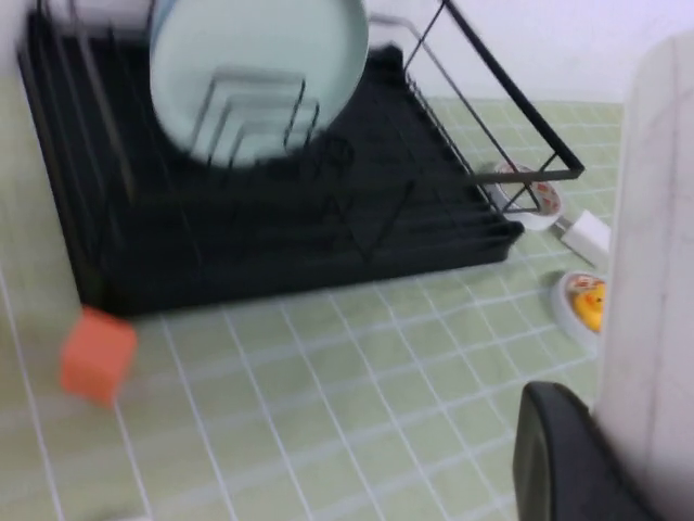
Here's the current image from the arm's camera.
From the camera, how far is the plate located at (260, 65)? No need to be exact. 58 centimeters
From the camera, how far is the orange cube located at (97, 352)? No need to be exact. 44 centimeters
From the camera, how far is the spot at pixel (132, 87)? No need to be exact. 67 centimeters
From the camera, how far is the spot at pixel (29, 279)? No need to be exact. 50 centimeters
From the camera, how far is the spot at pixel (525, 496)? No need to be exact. 11 centimeters
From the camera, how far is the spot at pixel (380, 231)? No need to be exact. 64 centimeters
